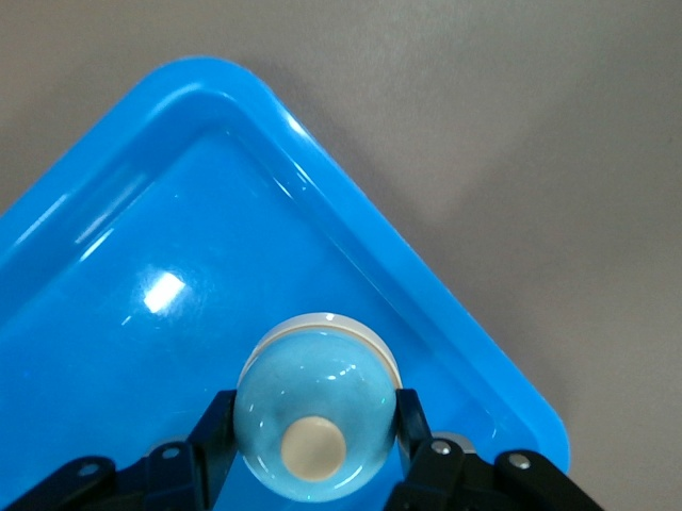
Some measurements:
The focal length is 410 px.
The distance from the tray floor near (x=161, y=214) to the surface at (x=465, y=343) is 157 millimeters.
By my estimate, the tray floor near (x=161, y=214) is 201 millimeters from the camera.
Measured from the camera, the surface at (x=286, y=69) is 198 millimeters away.
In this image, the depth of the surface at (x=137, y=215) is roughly 200 millimeters.
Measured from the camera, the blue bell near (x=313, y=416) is 124 millimeters away.
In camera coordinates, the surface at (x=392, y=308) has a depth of 210 millimeters.
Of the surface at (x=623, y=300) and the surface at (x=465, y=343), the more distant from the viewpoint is the surface at (x=623, y=300).
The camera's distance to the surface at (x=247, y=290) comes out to 207 millimeters.
